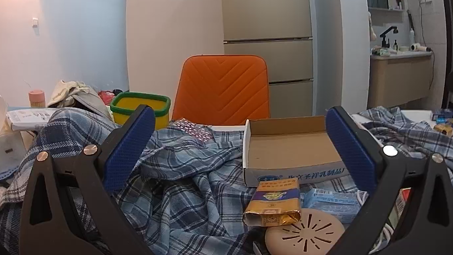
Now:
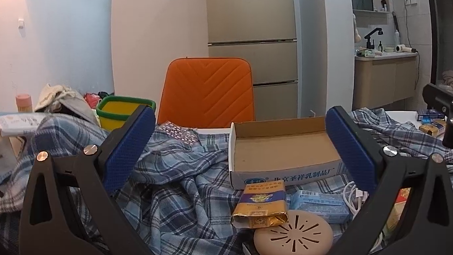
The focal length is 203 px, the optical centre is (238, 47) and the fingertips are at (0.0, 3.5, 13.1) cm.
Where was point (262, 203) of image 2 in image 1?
[276, 201]
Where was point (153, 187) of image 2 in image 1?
[165, 183]
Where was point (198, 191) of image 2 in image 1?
[210, 188]
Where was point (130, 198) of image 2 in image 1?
[141, 193]
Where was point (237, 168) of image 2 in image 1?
[251, 165]
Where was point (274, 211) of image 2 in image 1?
[287, 209]
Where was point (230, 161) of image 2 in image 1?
[244, 159]
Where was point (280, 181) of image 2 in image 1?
[294, 178]
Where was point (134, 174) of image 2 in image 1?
[146, 170]
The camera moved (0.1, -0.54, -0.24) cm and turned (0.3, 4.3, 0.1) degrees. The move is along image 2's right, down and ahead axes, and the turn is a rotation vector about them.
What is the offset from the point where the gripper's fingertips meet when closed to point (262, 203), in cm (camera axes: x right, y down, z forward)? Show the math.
Same point in image 1: (276, 201)
Lens distortion: too large to triangulate
Depth by eye: about 17.1 cm
Right of the camera: about 2.6 cm
Down from the camera: about 16.8 cm
Offset = (right, down, depth) - fingertips = (2.6, 16.8, 17.1) - (0.0, 3.5, 13.1) = (2.6, 13.3, 4.0) cm
Between the fingers? no
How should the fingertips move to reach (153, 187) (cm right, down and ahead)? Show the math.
Same point in image 1: (165, 183)
Lens distortion: too large to triangulate
Depth by eye: about 21.6 cm
Right of the camera: about -11.9 cm
Down from the camera: about 19.6 cm
Offset = (right, down, depth) - fingertips = (-11.9, 19.6, 21.6) - (0.0, 3.5, 13.1) = (-11.9, 16.1, 8.5) cm
Between the fingers? no
